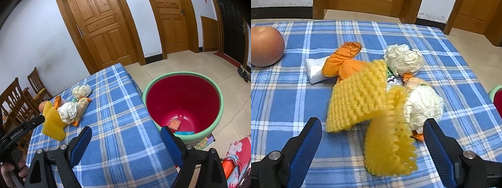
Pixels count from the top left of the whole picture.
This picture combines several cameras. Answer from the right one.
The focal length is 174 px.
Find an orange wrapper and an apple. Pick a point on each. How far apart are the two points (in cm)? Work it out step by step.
Orange wrapper: at (344, 57), depth: about 21.9 cm
Apple: at (263, 45), depth: about 22.1 cm
Difference across the image: about 13.2 cm
Depth difference = 22.1 - 21.9 = 0.2 cm
Distance = sqrt(difference across the image^2 + depth difference^2) = sqrt(13.2^2 + 0.2^2) = 13.2 cm
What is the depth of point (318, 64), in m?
0.241
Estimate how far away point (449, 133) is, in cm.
22.1
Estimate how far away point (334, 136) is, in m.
0.195
